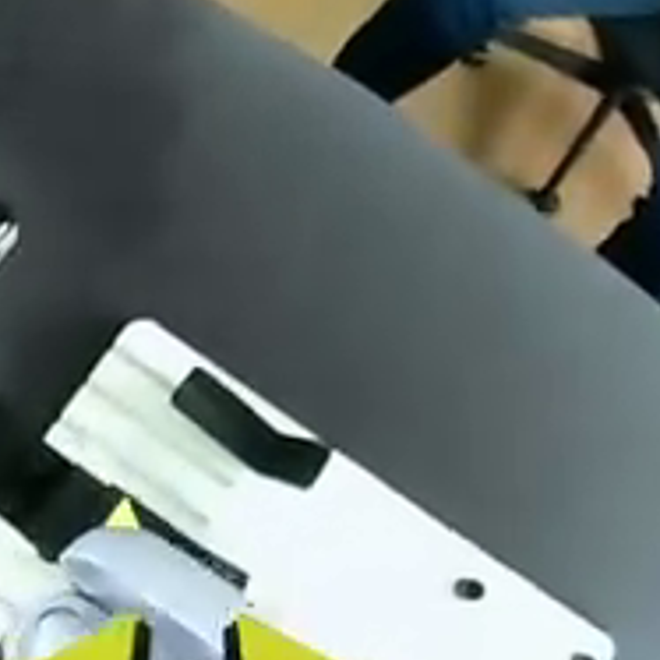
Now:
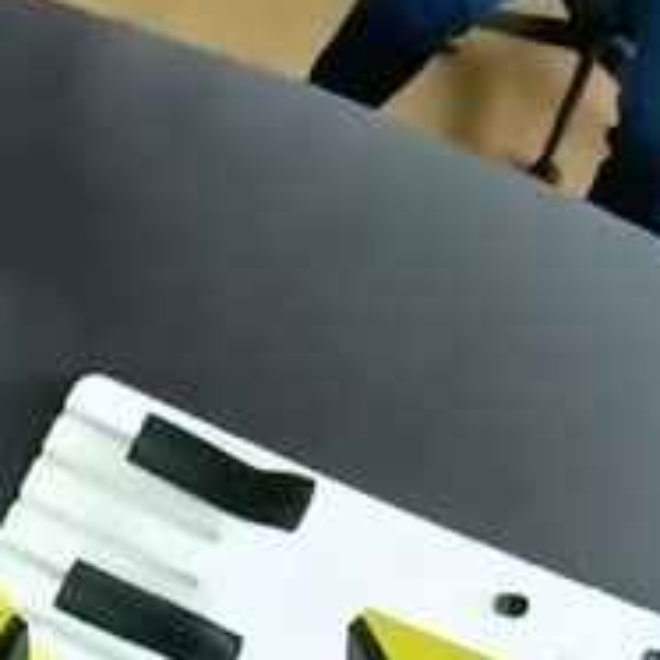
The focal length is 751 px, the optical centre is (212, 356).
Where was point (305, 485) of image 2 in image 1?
[319, 453]
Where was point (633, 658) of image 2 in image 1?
[561, 657]
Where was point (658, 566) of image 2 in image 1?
[600, 583]
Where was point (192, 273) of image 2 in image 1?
[245, 246]
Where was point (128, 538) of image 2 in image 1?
[155, 472]
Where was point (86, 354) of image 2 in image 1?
[140, 301]
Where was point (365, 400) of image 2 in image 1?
[377, 388]
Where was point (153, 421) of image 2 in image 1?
[198, 374]
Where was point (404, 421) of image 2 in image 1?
[406, 413]
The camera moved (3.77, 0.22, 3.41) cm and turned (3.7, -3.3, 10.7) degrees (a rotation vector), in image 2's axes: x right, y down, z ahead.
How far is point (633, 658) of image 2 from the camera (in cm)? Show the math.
Same point in image 1: (561, 657)
Lens distortion: too large to triangulate
Depth ≈ 26.8 cm
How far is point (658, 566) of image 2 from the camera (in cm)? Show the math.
Same point in image 1: (600, 583)
Lens distortion: too large to triangulate
Depth ≈ 28.6 cm
